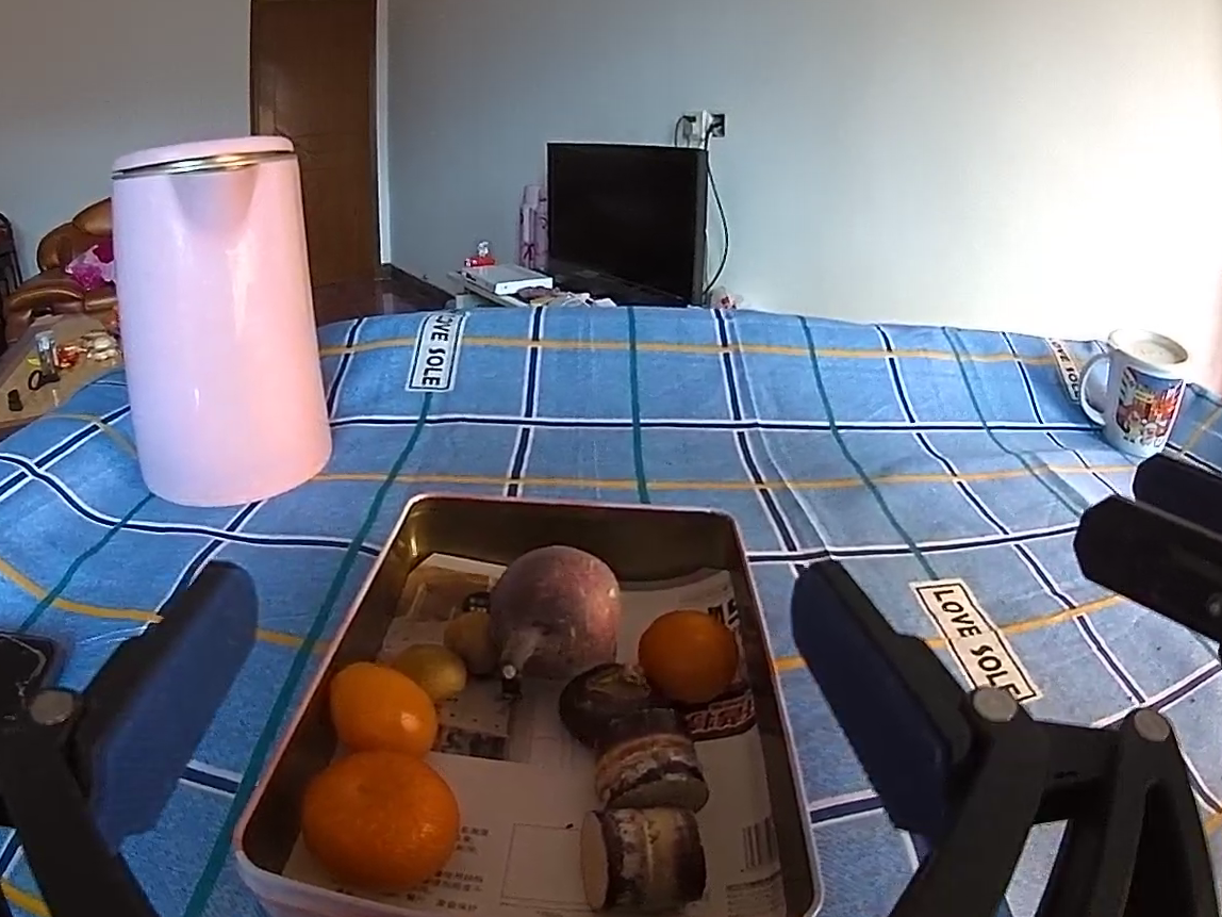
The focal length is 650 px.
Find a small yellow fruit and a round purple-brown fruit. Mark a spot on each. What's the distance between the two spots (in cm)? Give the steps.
Small yellow fruit: pixel (435, 669), depth ≈ 22.2 cm
Round purple-brown fruit: pixel (554, 596), depth ≈ 21.6 cm
Offset across the image ≈ 5.3 cm
Depth offset = 22.2 - 21.6 = 0.6 cm
Distance = √(offset across the image² + depth offset²) = √(5.3² + 0.6²) = 5.3 cm
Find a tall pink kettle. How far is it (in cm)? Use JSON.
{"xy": [217, 309], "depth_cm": 33.5}
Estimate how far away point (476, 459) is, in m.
0.42
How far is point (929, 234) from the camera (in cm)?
124.2
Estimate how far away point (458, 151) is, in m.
3.31
